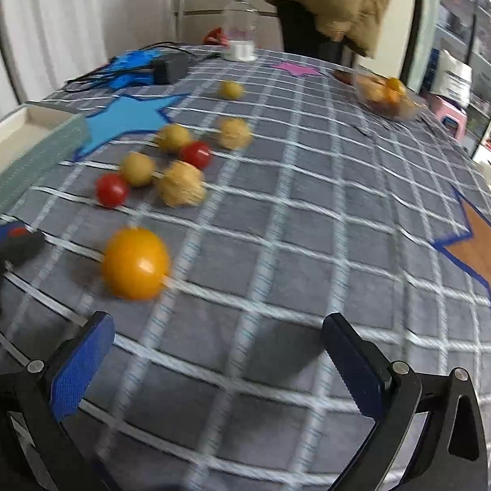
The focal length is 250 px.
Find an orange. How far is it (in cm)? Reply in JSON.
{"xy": [136, 258], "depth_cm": 10.4}
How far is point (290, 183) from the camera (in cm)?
17.2
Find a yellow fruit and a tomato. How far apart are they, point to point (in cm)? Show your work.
Yellow fruit: at (136, 169), depth ~ 15.8 cm
Tomato: at (197, 154), depth ~ 17.1 cm
Difference in the image plane ~ 4.2 cm
Depth difference = 17.1 - 15.8 = 1.3 cm
Distance = sqrt(difference in the image plane**2 + depth difference**2) = sqrt(4.2**2 + 1.3**2) = 4.4 cm
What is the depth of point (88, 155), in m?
0.20
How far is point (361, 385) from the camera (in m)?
0.07
